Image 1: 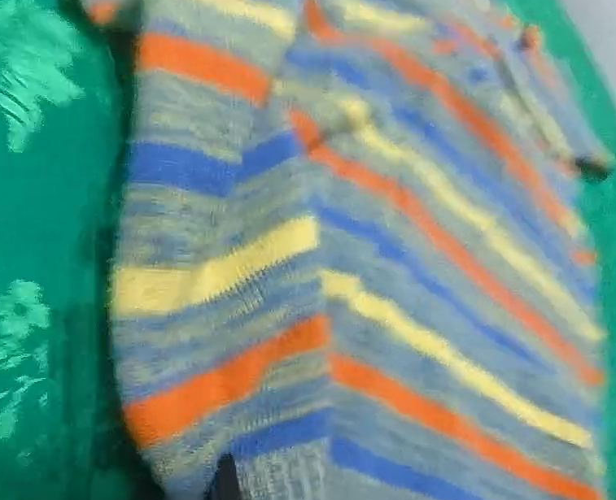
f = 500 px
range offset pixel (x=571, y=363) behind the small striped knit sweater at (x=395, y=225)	56 mm
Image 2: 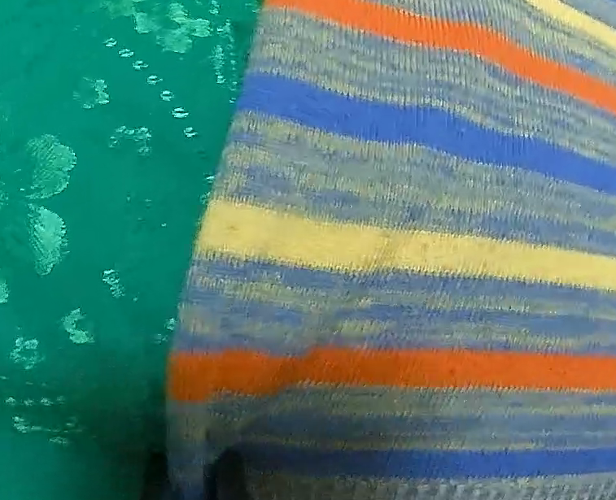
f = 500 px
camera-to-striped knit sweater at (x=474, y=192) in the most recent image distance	107 mm
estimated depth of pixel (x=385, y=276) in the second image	105 mm
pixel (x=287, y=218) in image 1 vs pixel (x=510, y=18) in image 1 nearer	Pixel (x=287, y=218) in image 1
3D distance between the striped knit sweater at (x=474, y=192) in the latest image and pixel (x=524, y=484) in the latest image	72 mm
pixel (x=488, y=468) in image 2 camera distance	109 mm
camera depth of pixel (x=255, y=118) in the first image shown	166 mm
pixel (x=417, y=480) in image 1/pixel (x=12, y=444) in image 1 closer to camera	Pixel (x=12, y=444) in image 1
